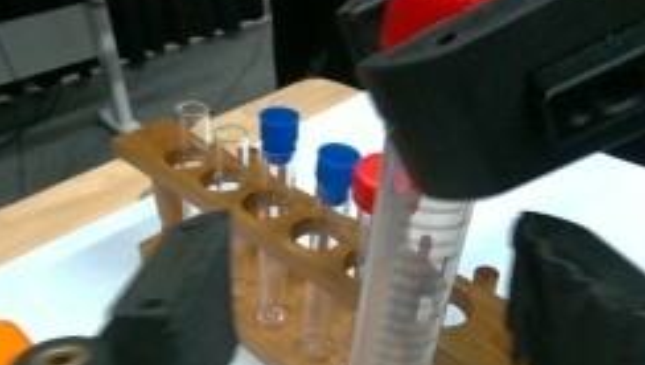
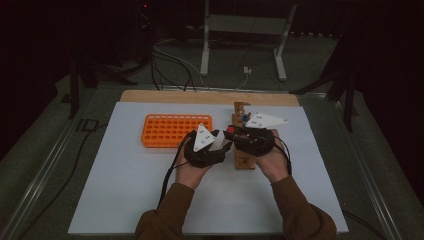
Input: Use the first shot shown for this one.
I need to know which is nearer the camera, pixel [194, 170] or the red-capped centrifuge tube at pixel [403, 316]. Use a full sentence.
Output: Of pixel [194, 170] and the red-capped centrifuge tube at pixel [403, 316], the lower depth value goes to the red-capped centrifuge tube at pixel [403, 316].
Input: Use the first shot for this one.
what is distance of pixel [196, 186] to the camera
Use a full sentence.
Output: Seen from the camera, pixel [196, 186] lies at a depth of 10 in.
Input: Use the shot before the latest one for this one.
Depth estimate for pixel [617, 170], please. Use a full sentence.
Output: The camera sees pixel [617, 170] at a depth of 17 in.
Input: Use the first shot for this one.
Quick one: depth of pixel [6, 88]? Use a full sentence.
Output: Pixel [6, 88] is at a depth of 80 in.
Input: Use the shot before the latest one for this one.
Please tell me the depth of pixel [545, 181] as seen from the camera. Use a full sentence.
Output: The camera sees pixel [545, 181] at a depth of 16 in.
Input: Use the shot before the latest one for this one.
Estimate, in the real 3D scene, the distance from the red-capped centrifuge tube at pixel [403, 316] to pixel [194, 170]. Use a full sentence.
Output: A straight line from the red-capped centrifuge tube at pixel [403, 316] to pixel [194, 170] would be 8 in long.
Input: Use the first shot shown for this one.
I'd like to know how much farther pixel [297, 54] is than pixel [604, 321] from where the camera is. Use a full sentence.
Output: From the viewpoint, pixel [297, 54] is farther than pixel [604, 321] by approximately 58 in.
